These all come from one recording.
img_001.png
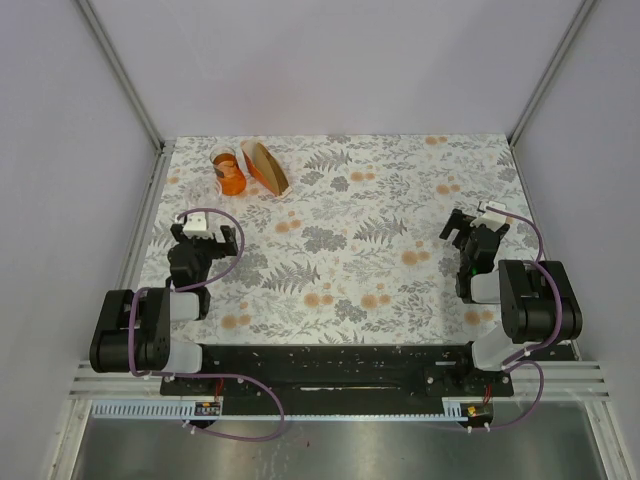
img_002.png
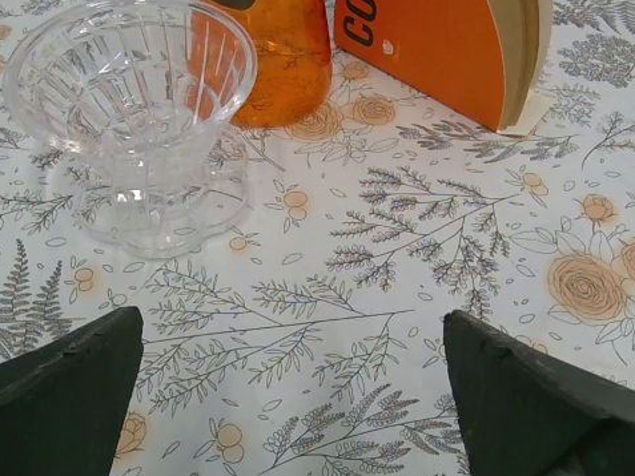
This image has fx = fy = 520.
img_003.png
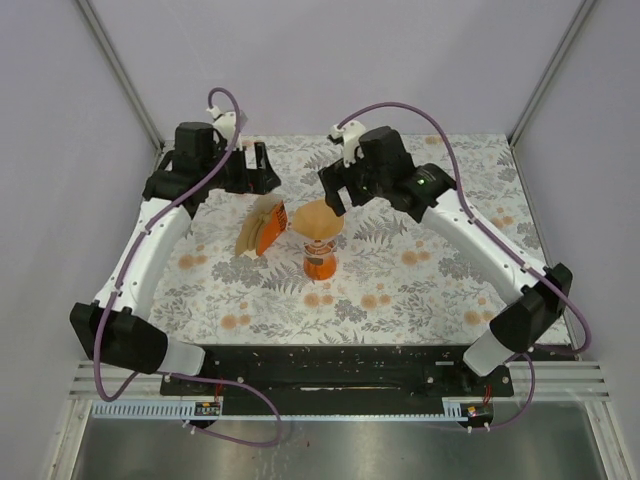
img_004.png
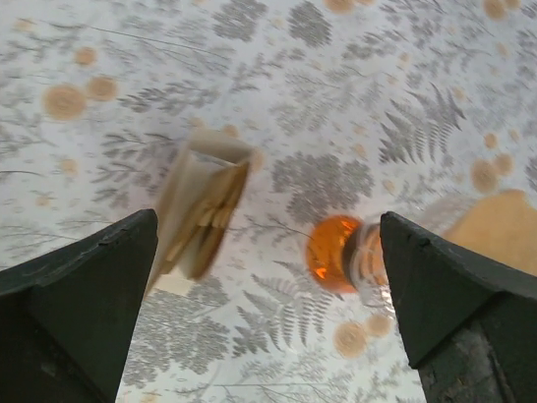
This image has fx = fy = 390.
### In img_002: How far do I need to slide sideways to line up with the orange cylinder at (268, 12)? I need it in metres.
0.013 to the left

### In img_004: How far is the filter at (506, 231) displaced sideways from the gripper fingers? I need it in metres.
0.153 to the right

